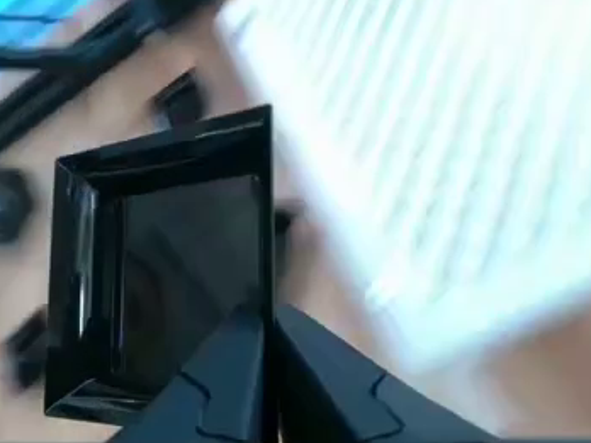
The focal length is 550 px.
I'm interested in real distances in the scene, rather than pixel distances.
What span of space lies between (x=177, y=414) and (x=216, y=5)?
0.595 metres

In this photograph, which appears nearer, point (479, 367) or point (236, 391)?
point (236, 391)

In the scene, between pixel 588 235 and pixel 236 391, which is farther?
pixel 588 235

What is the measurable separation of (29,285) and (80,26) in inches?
15.30

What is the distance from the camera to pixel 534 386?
0.990ft

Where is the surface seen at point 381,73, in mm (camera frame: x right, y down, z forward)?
(35, -62, 238)

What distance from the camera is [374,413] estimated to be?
64 millimetres

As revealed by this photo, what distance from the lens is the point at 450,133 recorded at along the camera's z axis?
0.691ft

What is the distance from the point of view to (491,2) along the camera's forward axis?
23.2 cm

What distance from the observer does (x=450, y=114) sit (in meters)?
0.214

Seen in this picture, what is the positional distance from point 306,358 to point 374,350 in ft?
0.901

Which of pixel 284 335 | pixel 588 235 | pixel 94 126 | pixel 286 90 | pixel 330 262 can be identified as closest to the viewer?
pixel 284 335

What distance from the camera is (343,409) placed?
0.065 meters

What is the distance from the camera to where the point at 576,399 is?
0.292 metres

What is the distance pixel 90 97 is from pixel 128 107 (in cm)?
7.8

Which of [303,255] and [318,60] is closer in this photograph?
[318,60]

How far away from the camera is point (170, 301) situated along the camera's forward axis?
0.405 ft

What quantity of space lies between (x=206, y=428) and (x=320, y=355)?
0.084 ft

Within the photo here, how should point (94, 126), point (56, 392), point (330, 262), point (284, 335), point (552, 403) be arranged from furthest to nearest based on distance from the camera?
point (94, 126) > point (330, 262) > point (552, 403) > point (56, 392) > point (284, 335)

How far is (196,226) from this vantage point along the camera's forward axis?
0.407ft

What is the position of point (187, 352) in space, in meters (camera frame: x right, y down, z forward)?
(-0.024, 0.029, 0.120)

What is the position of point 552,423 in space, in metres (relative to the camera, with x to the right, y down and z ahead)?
(0.126, 0.101, 0.290)
